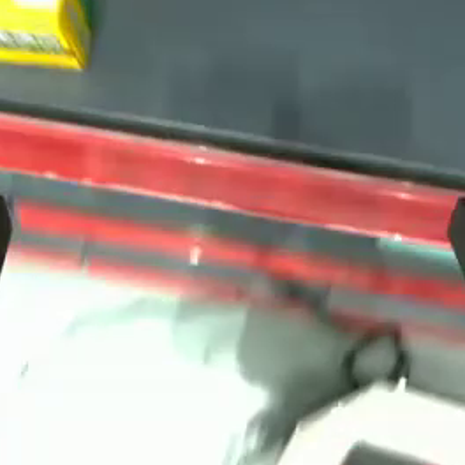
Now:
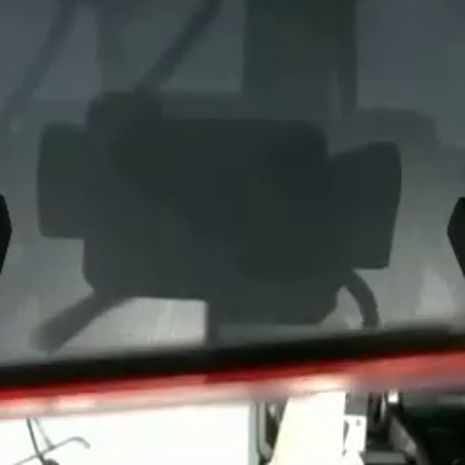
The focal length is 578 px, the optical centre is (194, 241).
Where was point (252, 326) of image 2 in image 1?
[396, 163]
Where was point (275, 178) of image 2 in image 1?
[430, 88]
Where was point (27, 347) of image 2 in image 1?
[260, 138]
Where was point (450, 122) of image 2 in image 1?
out of view
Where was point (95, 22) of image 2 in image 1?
out of view
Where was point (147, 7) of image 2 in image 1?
out of view
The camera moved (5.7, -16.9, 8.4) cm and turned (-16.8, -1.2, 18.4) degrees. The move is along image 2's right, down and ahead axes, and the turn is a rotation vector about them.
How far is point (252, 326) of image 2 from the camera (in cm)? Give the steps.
In image 1: (396, 163)
Lens distortion: small
Without the rotation = (396, 163) rotated by (16.8, 1.2, -18.4) degrees = (364, -93)
Disparity in y = -93 - 326 = -419 px
Pixels from centre = -93 - 241 = -334 px
Depth = (focal length * move down - pixels from centre * move ahead) / disparity = (578 * (-16.9) - (-334) * 8.4) / (-419) = (-9768.2 - (-2805.6)) / (-419) = -6962.6 / (-419) = 16.6 cm
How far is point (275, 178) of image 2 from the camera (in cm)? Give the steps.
In image 1: (430, 88)
Lens distortion: small
Without the rotation = (430, 88) rotated by (16.8, 1.2, -18.4) degrees = (382, -200)
Disparity in y = -200 - 178 = -378 px
Pixels from centre = -200 - 241 = -441 px
Depth = (focal length * move down - pixels from centre * move ahead) / disparity = (578 * (-16.9) - (-441) * 8.4) / (-378) = (-9768.2 - (-3704.4)) / (-378) = -6063.8 / (-378) = 16.0 cm
